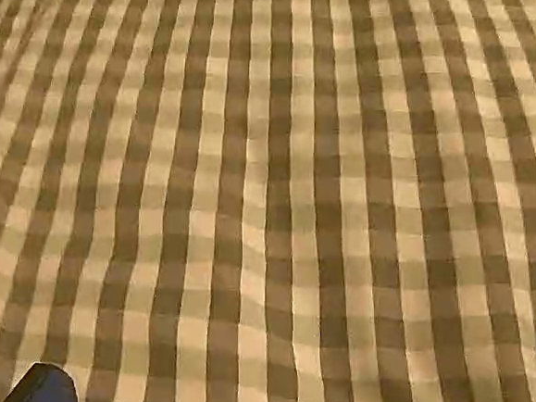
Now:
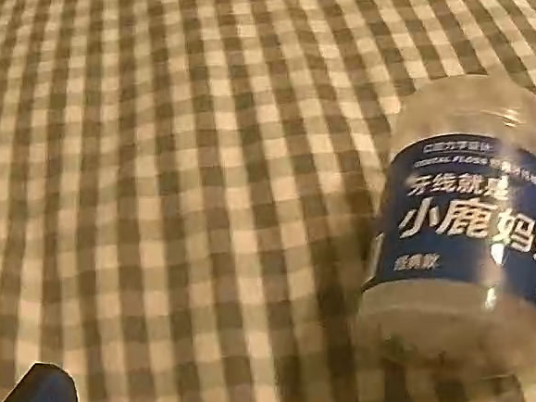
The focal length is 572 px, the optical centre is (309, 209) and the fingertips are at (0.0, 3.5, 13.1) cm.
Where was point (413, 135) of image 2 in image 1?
out of view
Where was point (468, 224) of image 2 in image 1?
out of view
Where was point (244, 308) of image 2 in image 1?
[511, 264]
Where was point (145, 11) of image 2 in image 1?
out of view
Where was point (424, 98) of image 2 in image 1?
out of view
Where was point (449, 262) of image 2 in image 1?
out of view
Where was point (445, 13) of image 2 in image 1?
out of view
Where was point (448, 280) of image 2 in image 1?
out of view
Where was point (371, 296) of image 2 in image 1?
out of view
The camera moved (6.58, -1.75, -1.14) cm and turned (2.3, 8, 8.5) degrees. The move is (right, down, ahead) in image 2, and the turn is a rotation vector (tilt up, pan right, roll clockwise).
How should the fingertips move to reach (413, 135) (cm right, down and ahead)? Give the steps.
In image 1: out of view, so can't triangulate
Depth by eye ≈ 18.5 cm
Right of the camera = (x - centre x) · depth / focal length = (413 - 309) · 18.5 / 572 = 3.4 cm
Down from the camera = (y - centre y) · depth / focal length = (135 - 209) · 18.5 / 572 = -2.4 cm
Offset = (right, down, depth) - fingertips = (3.4, -2.4, 18.5) - (0.0, 3.5, 13.1) = (3.4, -5.9, 5.4) cm
Would closing now pinch that exact spot? no
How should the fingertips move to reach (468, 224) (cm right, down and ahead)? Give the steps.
In image 1: out of view, so can't triangulate
Depth by eye ≈ 15.6 cm
Right of the camera ≈ 4.5 cm
Down from the camera ≈ 0.4 cm
Offset = (right, down, depth) - fingertips = (4.5, 0.4, 15.6) - (0.0, 3.5, 13.1) = (4.5, -3.1, 2.5) cm
Would closing now pinch that exact spot? no
